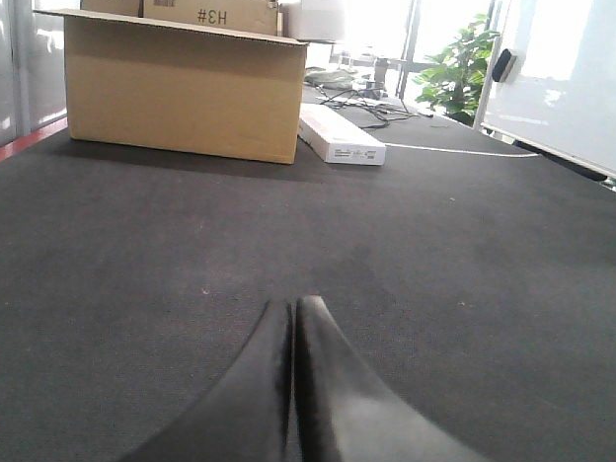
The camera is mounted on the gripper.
Judging by eye, the spot at pixel 281,164 is 99.3 cm from the camera.
Looking at the spot at pixel 48,95 and the spot at pixel 435,311, what sits nearer the lens is the spot at pixel 435,311.
Of the spot at pixel 97,392 and the spot at pixel 538,384, the shallower in depth is the spot at pixel 97,392.
The spot at pixel 456,383 appears at a camera distance of 40.8 cm.
The image puts the spot at pixel 217,306 at a depth of 46.7 cm.
Taking depth into account, the spot at pixel 48,95 and the spot at pixel 281,164 are 57.1 cm apart.
